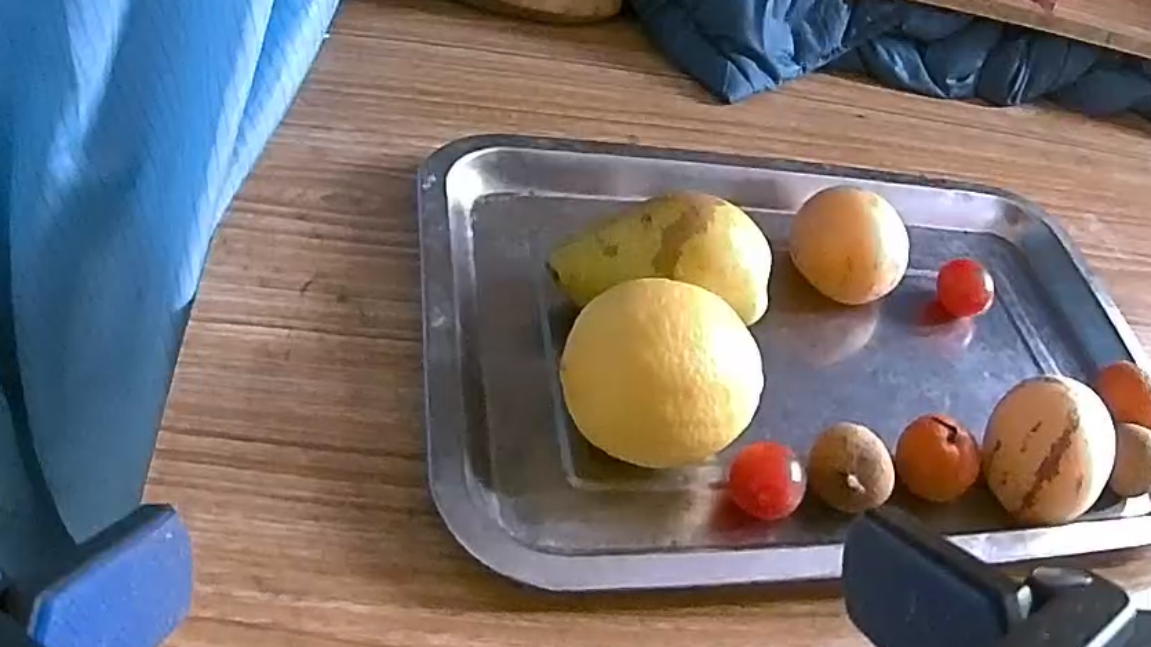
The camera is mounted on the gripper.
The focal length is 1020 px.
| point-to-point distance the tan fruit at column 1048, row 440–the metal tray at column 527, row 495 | 17.4 cm. |
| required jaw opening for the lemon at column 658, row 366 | 6.1 cm. |
